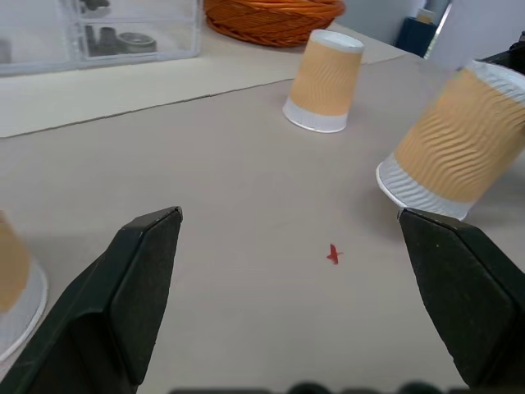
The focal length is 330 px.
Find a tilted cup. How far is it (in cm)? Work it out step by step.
Pixel: (459, 144)
Endpoints: (425, 111), (501, 173)
Apparent size = √((501 - 425)² + (173 - 111)²) = 98 px
Physical size ≈ 6.0 cm
Distance from the camera = focal length · physical size / apparent size = 330 · 6.0 / 98 = 20.2 cm
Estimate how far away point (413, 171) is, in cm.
21.3
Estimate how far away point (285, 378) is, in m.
0.143
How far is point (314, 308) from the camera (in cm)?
17.5
